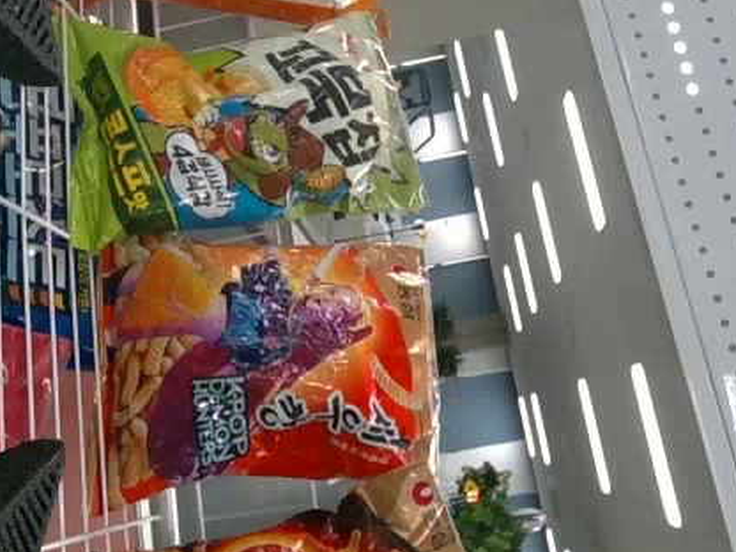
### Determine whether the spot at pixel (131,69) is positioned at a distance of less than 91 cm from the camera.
Yes.

